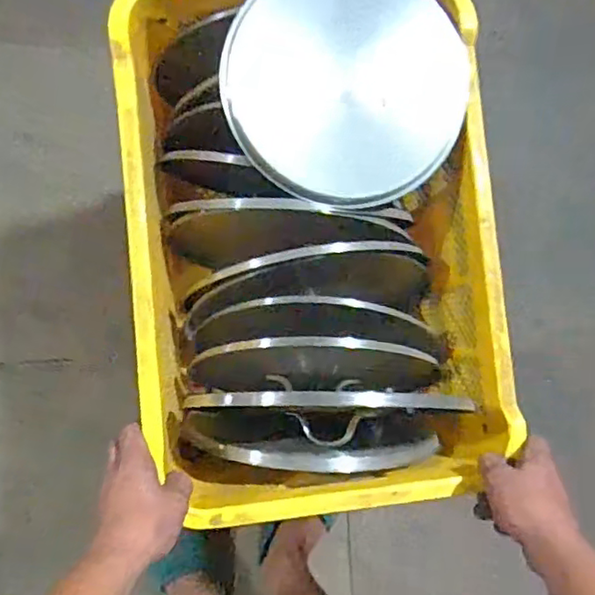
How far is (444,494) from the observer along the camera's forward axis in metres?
0.586

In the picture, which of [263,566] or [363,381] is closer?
[363,381]

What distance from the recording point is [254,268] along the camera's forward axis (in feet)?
2.261

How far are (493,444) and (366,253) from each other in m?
0.249

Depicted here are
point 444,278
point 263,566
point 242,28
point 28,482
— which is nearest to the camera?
point 242,28

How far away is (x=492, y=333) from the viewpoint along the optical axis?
2.042ft

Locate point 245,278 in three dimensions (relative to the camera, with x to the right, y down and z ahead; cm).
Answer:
(-5.9, -2.1, 68.9)

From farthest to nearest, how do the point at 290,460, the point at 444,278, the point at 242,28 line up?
the point at 444,278 > the point at 290,460 > the point at 242,28

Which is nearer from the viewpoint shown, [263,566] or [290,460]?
[290,460]

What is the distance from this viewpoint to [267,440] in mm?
703

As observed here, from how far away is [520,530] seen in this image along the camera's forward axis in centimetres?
50.5

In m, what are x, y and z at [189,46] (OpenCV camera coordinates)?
(-0.118, -0.274, 0.669)

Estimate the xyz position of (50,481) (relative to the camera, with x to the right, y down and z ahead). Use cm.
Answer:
(-53.2, 39.6, 131.1)

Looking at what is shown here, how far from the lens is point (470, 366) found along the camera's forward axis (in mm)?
680

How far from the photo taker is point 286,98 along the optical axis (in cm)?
62.5

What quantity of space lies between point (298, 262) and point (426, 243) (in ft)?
0.588

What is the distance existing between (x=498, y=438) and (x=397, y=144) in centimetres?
32.2

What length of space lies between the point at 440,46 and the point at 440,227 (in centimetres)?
20.4

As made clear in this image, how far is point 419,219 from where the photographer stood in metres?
0.788

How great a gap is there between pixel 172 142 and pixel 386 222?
26.5 centimetres

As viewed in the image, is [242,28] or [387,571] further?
[387,571]

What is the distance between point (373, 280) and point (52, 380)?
2.893 feet

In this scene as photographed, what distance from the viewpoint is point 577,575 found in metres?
0.435
